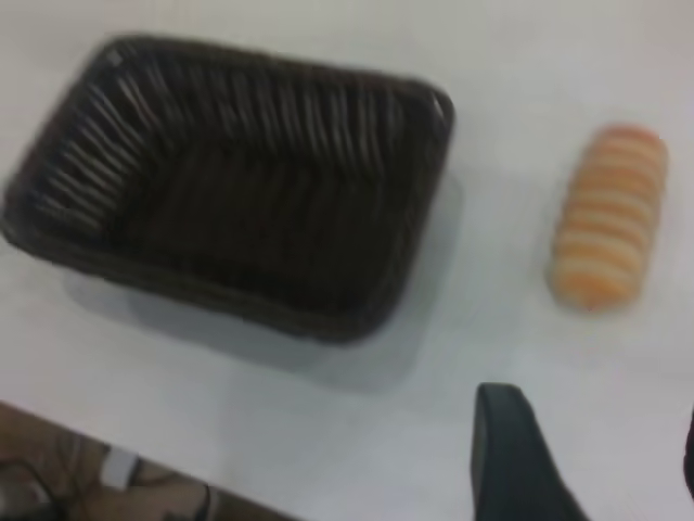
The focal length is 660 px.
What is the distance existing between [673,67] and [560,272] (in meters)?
0.233

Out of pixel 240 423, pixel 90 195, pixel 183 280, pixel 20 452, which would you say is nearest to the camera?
pixel 183 280

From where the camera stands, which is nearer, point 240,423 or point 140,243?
point 240,423

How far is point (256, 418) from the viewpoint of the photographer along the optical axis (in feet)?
1.528

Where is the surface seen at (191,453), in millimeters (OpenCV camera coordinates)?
(-105, 130, 462)

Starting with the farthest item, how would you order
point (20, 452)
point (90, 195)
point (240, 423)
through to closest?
point (20, 452)
point (90, 195)
point (240, 423)

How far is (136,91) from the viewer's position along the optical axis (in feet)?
1.731

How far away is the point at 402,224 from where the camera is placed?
40.9 centimetres

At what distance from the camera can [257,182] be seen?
0.545m

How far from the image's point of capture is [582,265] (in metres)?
0.441

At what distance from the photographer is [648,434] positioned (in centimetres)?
42.1

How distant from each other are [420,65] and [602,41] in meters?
0.156

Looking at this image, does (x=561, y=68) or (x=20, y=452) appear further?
(x=20, y=452)

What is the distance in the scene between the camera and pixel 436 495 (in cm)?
42.4

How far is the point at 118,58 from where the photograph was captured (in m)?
0.503

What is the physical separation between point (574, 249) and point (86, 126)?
36.5 centimetres

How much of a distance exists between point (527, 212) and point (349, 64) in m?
0.221

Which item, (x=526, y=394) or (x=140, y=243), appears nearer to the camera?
(x=526, y=394)

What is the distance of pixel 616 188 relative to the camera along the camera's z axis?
18.32 inches

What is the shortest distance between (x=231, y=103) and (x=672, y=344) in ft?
1.203

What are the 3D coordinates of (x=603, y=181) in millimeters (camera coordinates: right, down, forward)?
(185, -60, 471)

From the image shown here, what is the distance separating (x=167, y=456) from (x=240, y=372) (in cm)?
7.5

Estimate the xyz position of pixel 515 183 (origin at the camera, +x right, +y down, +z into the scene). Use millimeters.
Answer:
(137, -65, 522)
